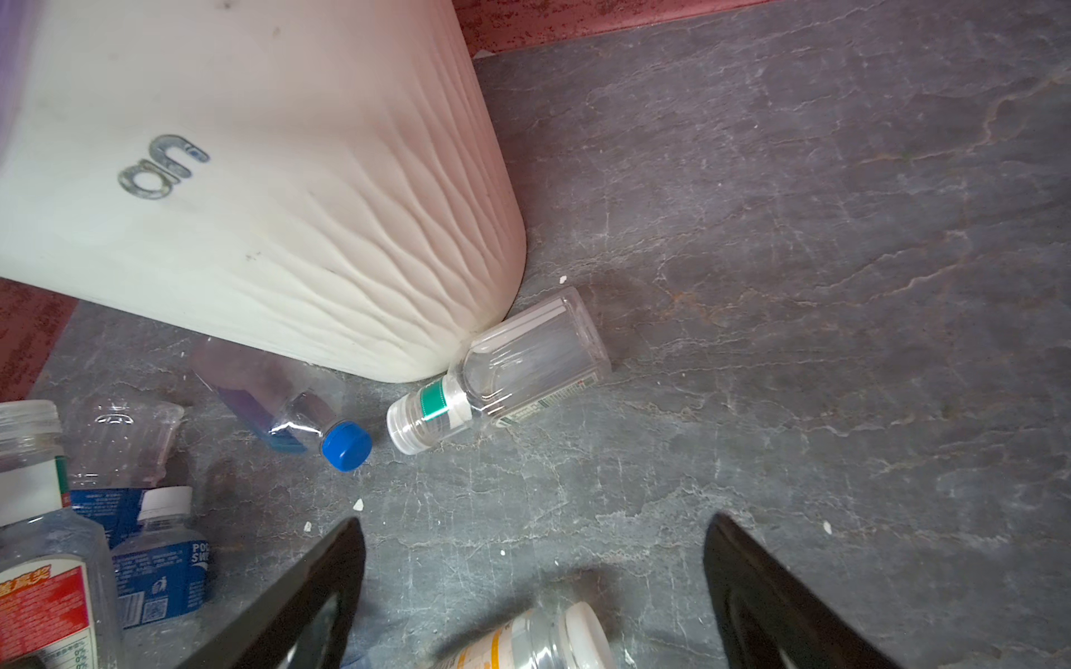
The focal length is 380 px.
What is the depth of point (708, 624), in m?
0.22
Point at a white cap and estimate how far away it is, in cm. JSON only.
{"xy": [165, 500], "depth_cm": 30.5}
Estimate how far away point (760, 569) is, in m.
0.07
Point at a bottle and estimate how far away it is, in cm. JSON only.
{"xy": [537, 358], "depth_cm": 24.4}
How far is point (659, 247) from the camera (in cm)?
30.9
